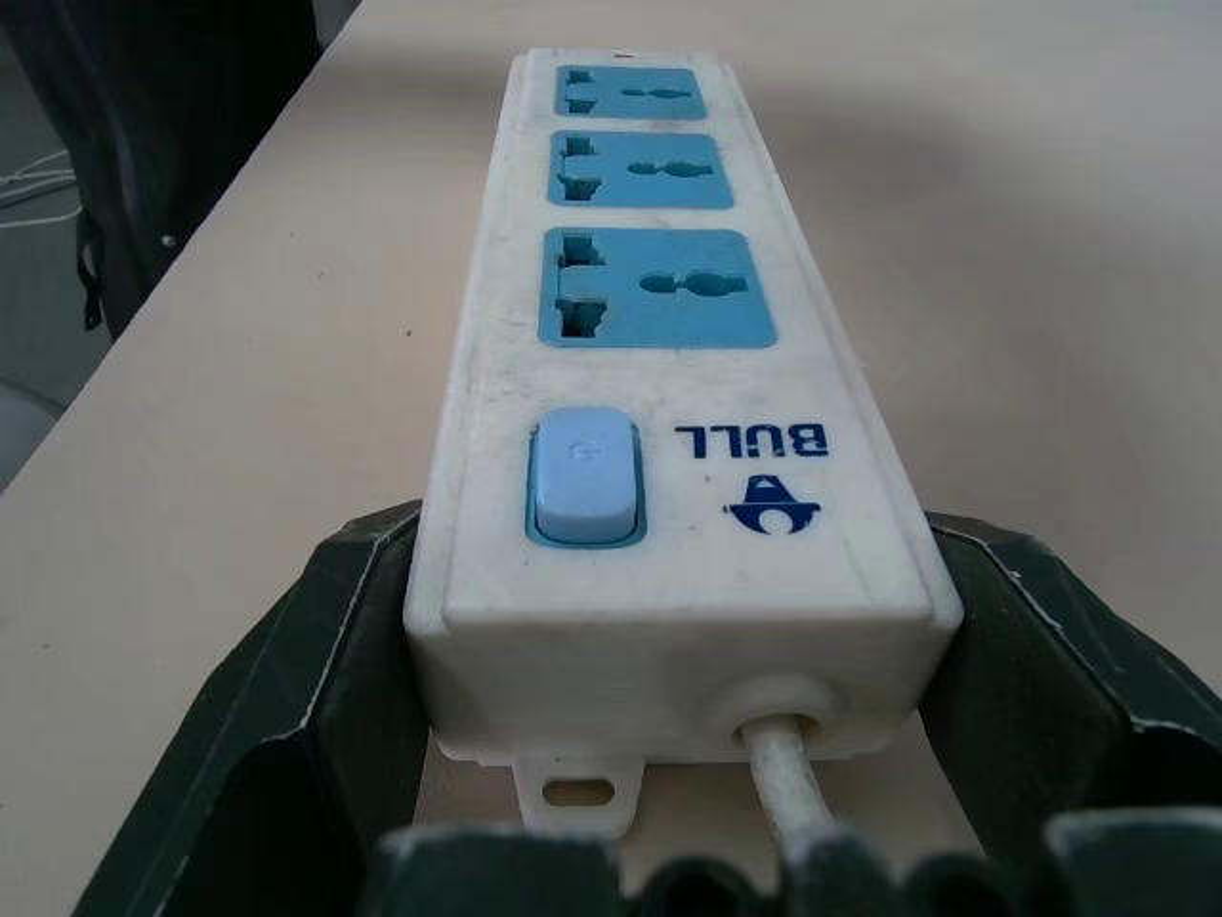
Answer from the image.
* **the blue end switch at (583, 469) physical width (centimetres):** 1.1
